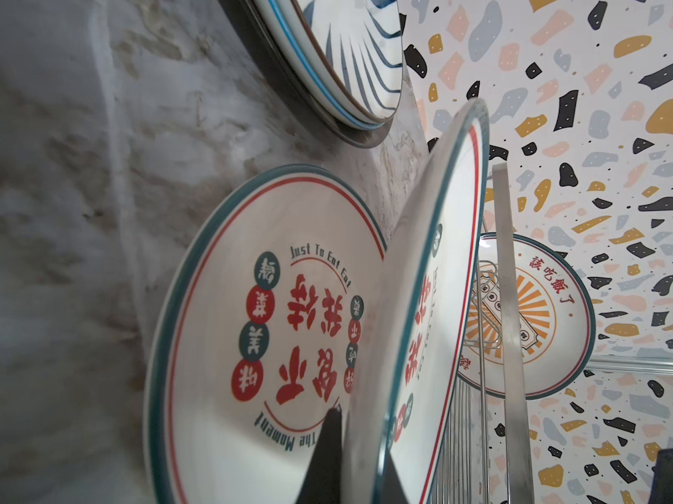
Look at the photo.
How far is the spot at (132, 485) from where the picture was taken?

9.6 cm

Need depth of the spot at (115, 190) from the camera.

10.3 cm

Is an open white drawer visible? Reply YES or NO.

NO

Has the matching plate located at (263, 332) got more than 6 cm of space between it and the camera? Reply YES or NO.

YES

